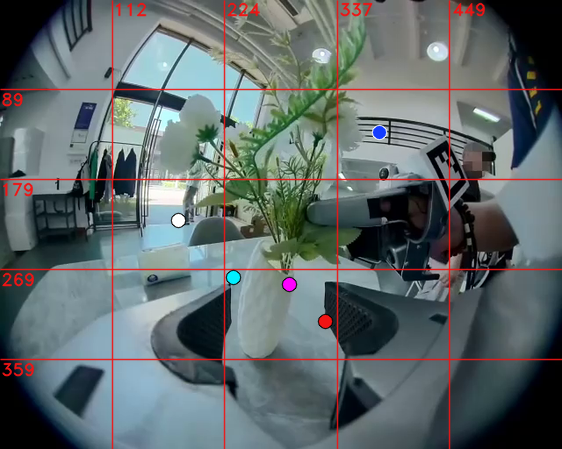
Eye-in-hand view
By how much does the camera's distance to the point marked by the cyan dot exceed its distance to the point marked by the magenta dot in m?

0.23

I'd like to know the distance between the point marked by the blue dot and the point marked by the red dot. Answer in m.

4.31

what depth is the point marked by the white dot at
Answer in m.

2.78

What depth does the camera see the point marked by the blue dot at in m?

2.61

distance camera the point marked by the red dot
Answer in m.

0.27

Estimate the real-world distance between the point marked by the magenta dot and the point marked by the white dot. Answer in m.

3.60

